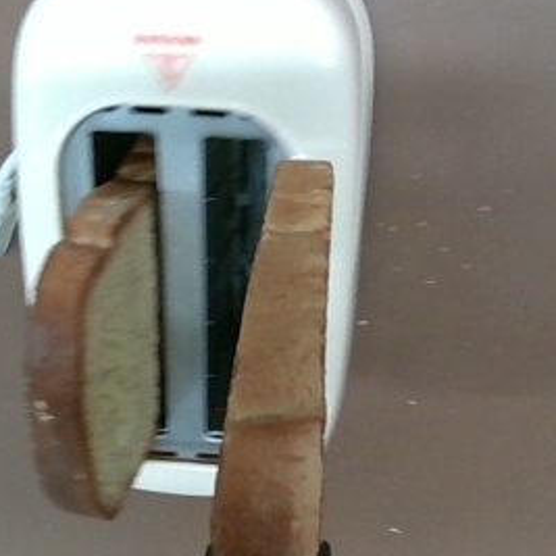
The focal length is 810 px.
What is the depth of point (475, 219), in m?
0.466
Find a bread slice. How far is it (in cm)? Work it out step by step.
Position in the image: (94, 365)
Endpoints: (93, 190), (93, 513)
Apparent size = 513 − 190 = 323 px
Real size ≈ 11.0 cm
Depth = focal length × real size / apparent size = 810 × 11.0 / 323 = 27.6 cm
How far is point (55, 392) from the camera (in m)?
0.243
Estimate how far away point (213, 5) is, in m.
0.273
